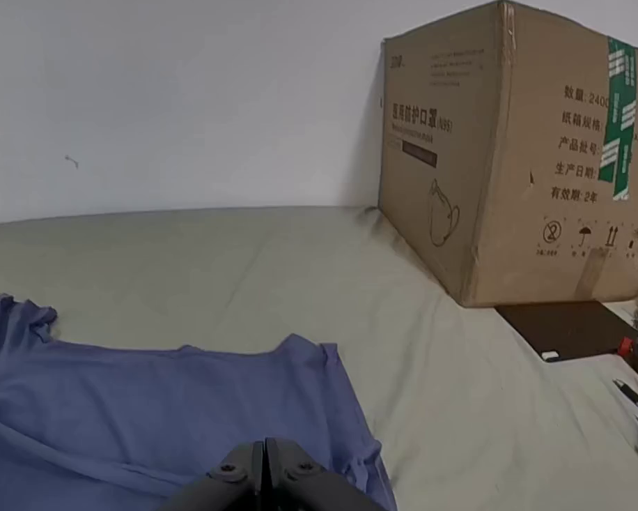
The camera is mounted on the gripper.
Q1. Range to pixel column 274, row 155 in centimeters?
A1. 110.6

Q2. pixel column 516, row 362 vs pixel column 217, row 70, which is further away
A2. pixel column 217, row 70

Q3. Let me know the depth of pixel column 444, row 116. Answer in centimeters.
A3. 71.1

